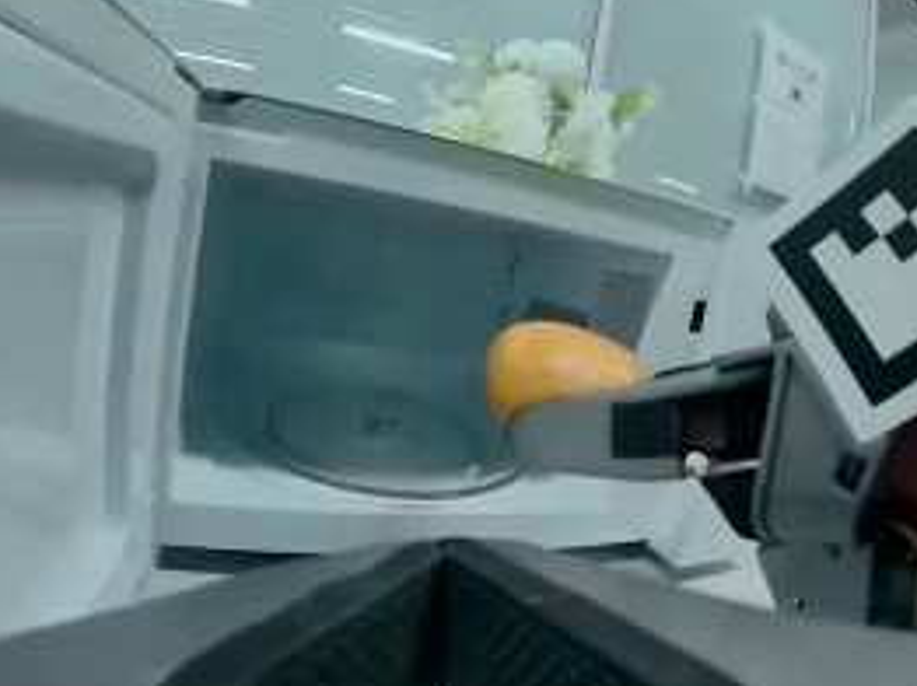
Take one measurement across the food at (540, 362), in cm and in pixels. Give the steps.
Real size ≈ 5.8 cm
Endpoints: (489, 376), (614, 343)
Apparent size = √((614 - 489)² + (376 - 343)²) = 129 px
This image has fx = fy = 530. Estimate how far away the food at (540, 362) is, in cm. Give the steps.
Distance from the camera = focal length × real size / apparent size = 530 × 5.8 / 129 = 23.8 cm
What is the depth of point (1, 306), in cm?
11.6
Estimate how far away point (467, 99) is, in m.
0.384
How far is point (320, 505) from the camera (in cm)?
28.1
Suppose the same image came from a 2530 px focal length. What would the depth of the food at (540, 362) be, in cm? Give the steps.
Distance from the camera = focal length × real size / apparent size = 2530 × 5.8 / 129 = 113.8 cm
